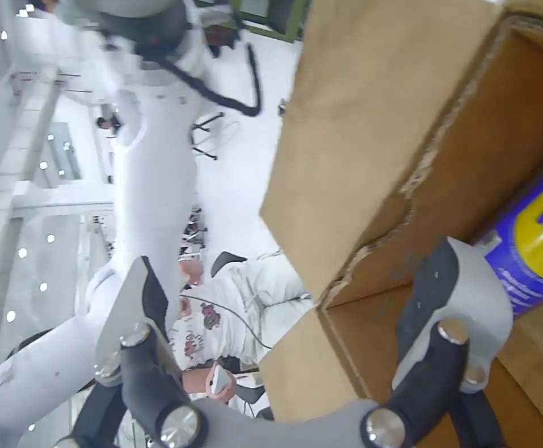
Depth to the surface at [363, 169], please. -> 6.7 inches
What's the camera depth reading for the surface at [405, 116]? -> 5.5 inches
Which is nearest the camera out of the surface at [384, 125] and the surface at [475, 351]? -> the surface at [475, 351]
